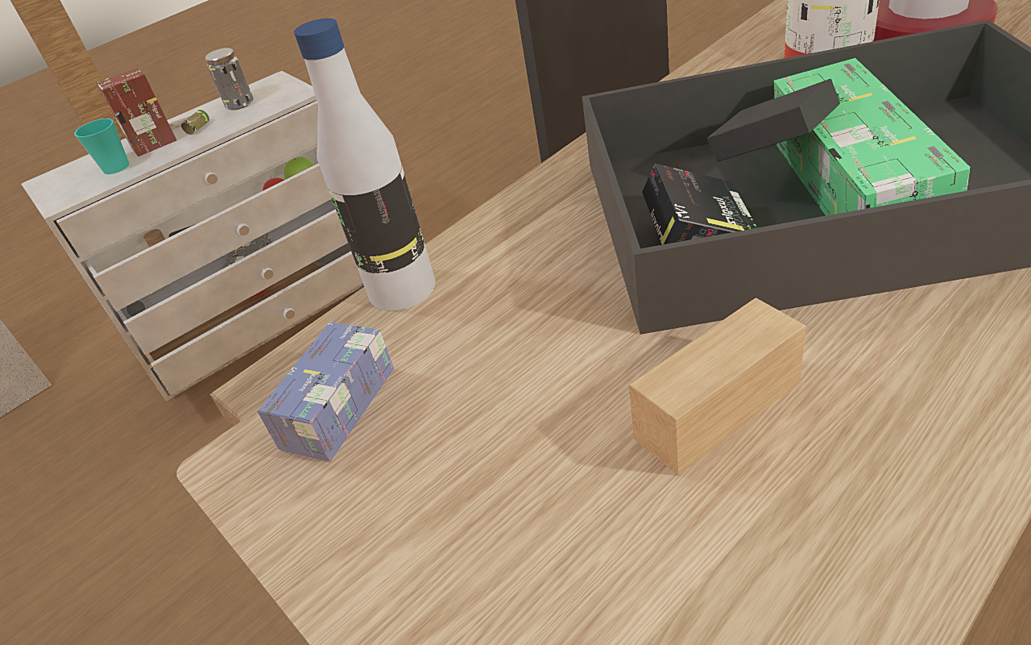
### What depth would a depth sensor at the camera report for the box located at x=775, y=121? No need to be exact. Don't use digits.
Six hundred twenty-one millimetres

### For the block located at x=716, y=384 and pixel x=210, y=39, which is farther from the camera?
Pixel x=210, y=39

### Say the depth of pixel x=756, y=356. No need to be exact. Don't use digits.
Four hundred seventy-nine millimetres

### From this vantage point, how far off is pixel x=359, y=312? No need to be exact. Don't use digits.
Six hundred sixty-six millimetres

### is pixel x=306, y=205 further away than 800 millimetres from cam
(Y/N)
Y

### Depth estimate for pixel x=891, y=76, please. No need to be exact. Don't use digits.
Seven hundred forty-one millimetres

